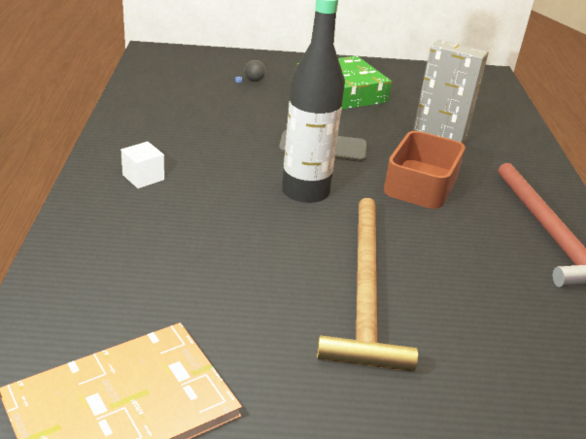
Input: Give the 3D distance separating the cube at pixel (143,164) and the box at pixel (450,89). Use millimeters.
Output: 538
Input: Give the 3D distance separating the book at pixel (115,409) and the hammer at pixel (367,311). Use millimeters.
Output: 316
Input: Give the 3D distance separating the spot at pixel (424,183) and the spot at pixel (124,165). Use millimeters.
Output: 459
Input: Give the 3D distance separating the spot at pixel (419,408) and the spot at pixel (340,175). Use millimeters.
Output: 481
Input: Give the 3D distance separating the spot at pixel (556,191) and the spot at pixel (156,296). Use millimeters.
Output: 678
